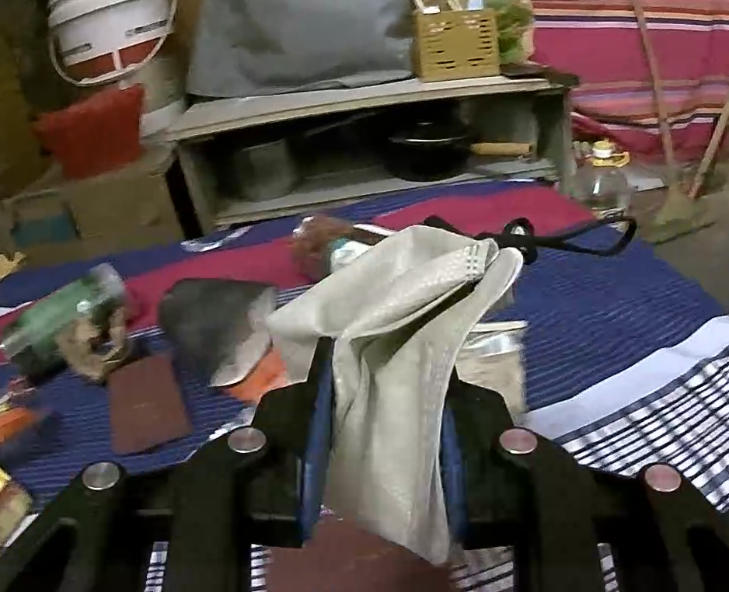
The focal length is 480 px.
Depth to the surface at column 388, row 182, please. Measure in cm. 94.7 cm or so.
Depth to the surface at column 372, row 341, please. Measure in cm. 11.4 cm or so.
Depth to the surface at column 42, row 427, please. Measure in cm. 30.5 cm or so.
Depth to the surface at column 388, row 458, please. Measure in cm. 10.2 cm or so.
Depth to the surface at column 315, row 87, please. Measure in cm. 85.8 cm or so.
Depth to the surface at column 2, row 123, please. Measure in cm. 71.1 cm or so.
